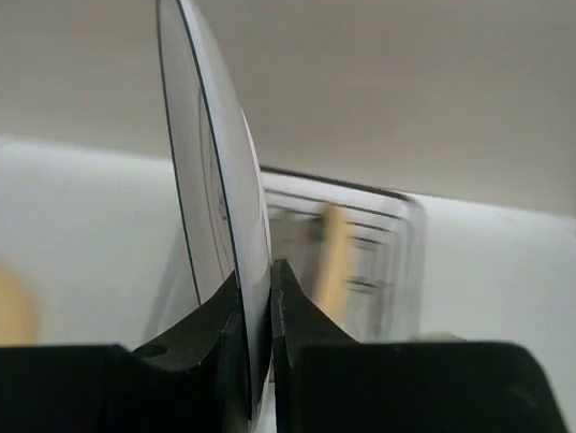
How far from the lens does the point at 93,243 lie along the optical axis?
55.5 centimetres

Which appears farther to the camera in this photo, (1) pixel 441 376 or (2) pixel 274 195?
(2) pixel 274 195

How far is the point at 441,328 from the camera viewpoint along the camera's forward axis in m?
0.520

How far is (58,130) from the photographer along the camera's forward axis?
0.637 metres

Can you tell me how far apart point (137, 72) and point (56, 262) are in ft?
0.867

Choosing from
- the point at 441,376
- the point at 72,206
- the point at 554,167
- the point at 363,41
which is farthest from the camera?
the point at 72,206

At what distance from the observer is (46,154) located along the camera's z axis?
616 mm

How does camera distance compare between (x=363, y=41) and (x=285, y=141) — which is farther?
(x=285, y=141)

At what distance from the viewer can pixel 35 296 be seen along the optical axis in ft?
1.702

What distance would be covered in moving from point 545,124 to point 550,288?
0.754 feet

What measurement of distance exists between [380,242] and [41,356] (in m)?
0.556

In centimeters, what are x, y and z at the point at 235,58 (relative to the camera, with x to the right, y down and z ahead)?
(-5.7, -17.2, 45.9)

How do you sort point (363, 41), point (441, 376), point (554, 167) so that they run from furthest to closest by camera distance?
point (554, 167) > point (363, 41) > point (441, 376)

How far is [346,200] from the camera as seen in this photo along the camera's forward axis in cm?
59.7

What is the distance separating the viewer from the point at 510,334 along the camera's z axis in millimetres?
520

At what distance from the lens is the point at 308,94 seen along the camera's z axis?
48.2 centimetres

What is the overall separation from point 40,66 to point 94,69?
83 millimetres

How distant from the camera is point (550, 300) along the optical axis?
54.1cm

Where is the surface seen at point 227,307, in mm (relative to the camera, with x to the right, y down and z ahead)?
(-14, 21, 99)

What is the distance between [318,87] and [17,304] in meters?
0.446

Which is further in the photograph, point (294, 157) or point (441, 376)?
point (294, 157)

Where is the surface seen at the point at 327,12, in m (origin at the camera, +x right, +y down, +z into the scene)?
(0.036, -0.186, 0.386)

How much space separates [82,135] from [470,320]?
59.8 cm
